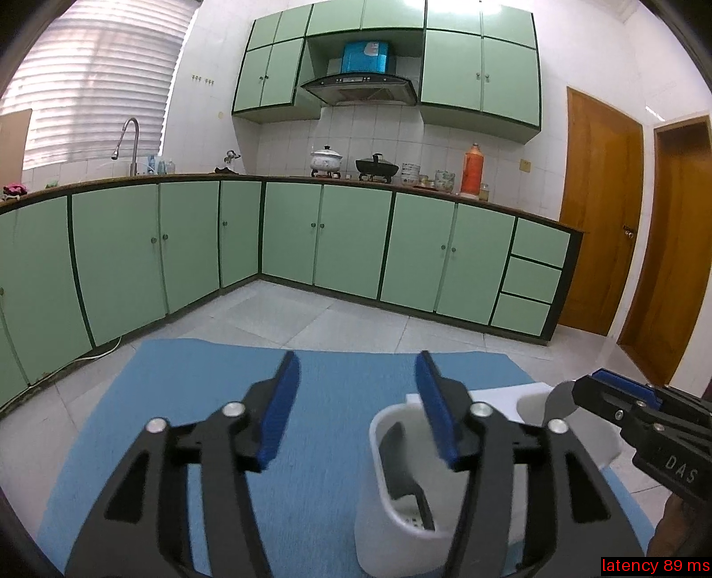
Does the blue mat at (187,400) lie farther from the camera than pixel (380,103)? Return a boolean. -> False
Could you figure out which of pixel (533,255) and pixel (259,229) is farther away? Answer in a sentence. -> In this photo, of pixel (533,255) and pixel (259,229), the more distant one is pixel (259,229).
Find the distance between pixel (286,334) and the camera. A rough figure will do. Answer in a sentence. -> The depth at pixel (286,334) is 1.4 m.
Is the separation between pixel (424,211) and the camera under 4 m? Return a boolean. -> True
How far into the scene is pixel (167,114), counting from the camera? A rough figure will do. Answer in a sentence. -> The distance between the lens and pixel (167,114) is 1.2 m.
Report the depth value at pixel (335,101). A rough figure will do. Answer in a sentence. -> The z-distance from the camera to pixel (335,101) is 1.9 m.
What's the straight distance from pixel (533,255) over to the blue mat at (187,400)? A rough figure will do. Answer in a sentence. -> Between pixel (533,255) and the blue mat at (187,400), the distance is 1.7 m.
